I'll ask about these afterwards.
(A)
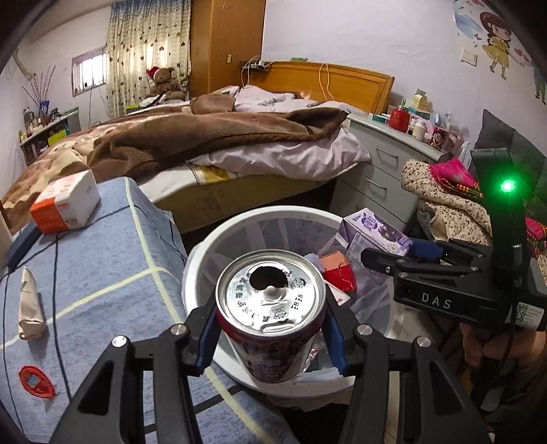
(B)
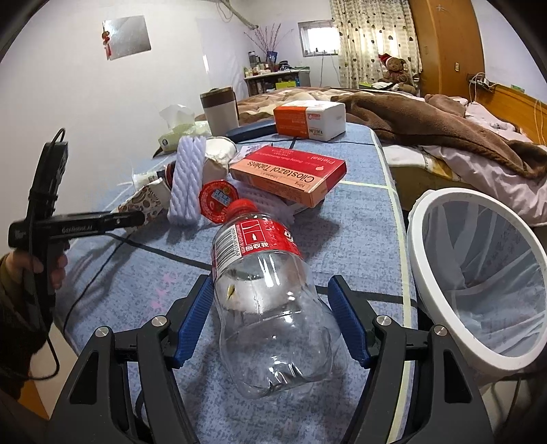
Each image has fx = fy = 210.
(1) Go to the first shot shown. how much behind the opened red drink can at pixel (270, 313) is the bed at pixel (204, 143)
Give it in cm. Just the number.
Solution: 50
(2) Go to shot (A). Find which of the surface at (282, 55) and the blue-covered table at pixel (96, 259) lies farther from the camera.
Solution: surface at (282, 55)
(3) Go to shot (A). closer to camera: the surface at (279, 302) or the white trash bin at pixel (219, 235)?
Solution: surface at (279, 302)
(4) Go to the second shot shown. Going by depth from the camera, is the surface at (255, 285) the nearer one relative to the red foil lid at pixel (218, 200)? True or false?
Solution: true
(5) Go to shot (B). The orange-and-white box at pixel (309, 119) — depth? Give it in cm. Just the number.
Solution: 36
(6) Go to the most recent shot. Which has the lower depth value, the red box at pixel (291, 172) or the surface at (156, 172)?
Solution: red box at pixel (291, 172)
